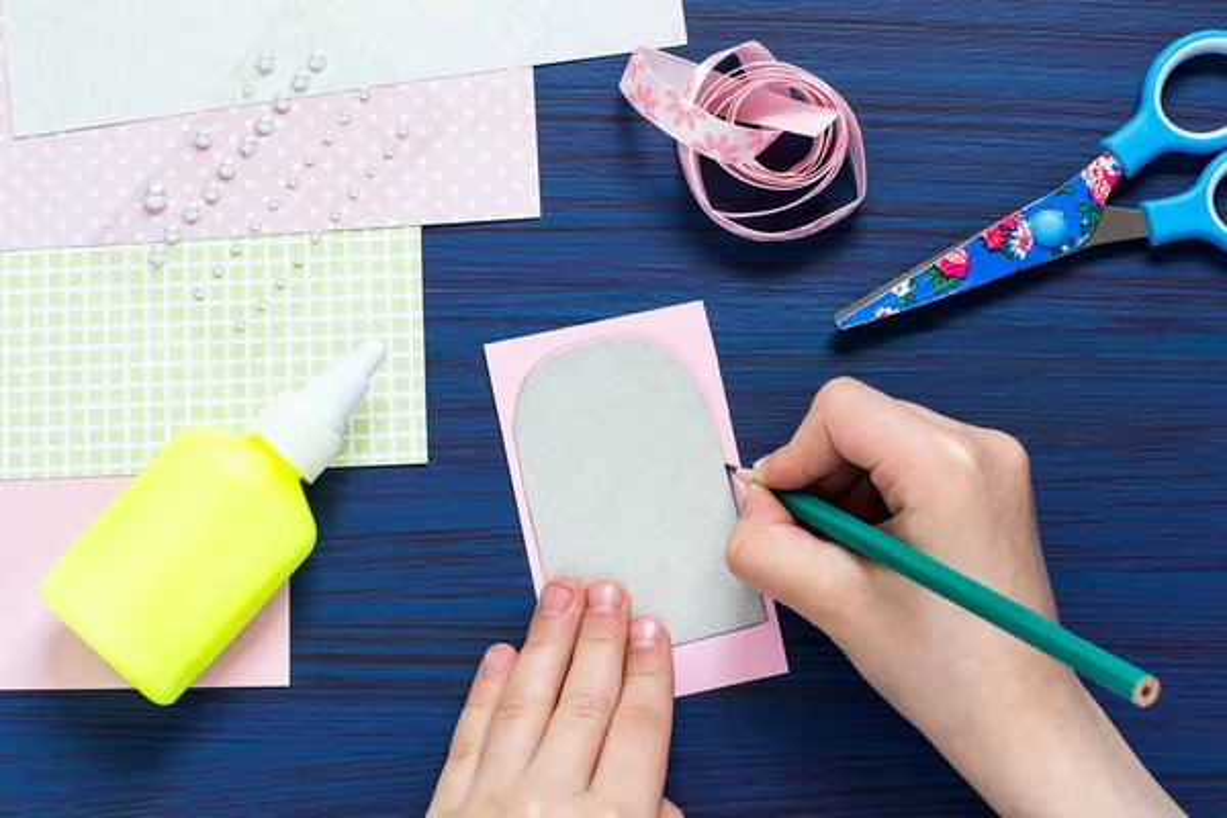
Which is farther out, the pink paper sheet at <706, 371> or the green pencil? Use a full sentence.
Of the pink paper sheet at <706, 371> and the green pencil, the one farther from the camera is the pink paper sheet.
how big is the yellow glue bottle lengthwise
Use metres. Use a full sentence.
From one end to the other, the yellow glue bottle is roughly 0.142 m.
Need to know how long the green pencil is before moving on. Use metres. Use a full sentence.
The estimated length of the green pencil is 0.146 m.
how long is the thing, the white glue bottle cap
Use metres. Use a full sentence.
The physical length of the white glue bottle cap comes to roughly 0.052 m.
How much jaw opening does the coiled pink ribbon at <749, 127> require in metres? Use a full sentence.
The breadth of the coiled pink ribbon at <749, 127> is about 0.060 m.
